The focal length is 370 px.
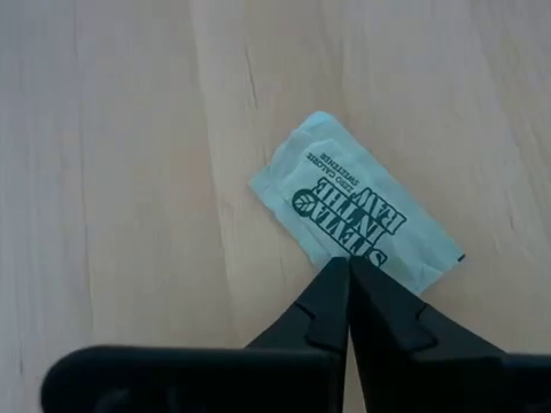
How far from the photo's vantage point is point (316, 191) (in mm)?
104

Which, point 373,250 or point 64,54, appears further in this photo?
point 64,54

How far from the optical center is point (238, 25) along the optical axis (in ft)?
0.385

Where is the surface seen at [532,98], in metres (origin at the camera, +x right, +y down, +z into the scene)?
(0.071, -0.030, 0.097)

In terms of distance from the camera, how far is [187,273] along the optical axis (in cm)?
10.5

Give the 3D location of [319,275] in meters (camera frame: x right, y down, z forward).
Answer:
(0.011, 0.017, 0.090)

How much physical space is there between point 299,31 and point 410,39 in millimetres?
33

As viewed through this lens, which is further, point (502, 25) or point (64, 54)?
point (64, 54)

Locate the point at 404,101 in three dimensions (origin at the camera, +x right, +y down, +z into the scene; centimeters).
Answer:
(3.7, -3.0, 10.3)

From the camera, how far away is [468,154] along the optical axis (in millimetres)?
98

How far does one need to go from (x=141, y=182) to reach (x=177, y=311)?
3.9 cm

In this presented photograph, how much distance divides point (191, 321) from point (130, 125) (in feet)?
0.204

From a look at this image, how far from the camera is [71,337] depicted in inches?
4.25

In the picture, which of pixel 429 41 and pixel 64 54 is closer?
pixel 429 41

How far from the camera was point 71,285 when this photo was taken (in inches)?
4.37

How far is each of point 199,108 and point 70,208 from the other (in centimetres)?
4.9

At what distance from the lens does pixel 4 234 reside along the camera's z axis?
0.118 meters

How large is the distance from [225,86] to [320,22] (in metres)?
0.035

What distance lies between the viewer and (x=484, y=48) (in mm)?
102

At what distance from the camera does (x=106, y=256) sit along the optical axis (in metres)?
0.111
